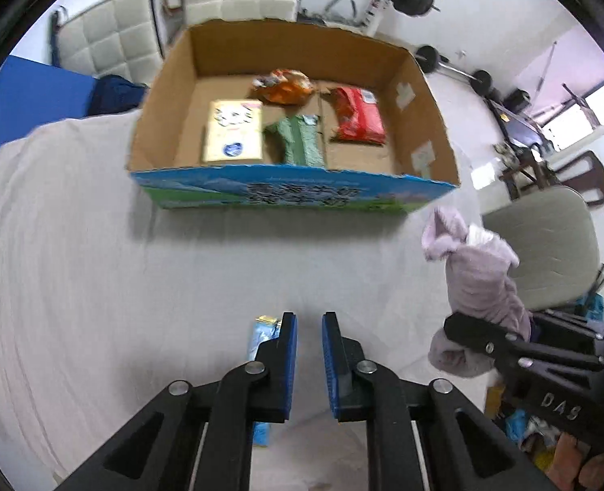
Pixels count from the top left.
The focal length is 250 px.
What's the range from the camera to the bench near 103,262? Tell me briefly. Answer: 25.4 centimeters, roughly.
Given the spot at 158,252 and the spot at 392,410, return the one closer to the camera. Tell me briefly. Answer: The spot at 392,410, by the look of it.
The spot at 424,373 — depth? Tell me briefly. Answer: 29.9 centimeters from the camera.
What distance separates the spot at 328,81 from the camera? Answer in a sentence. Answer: I'd estimate 36.1 centimeters.
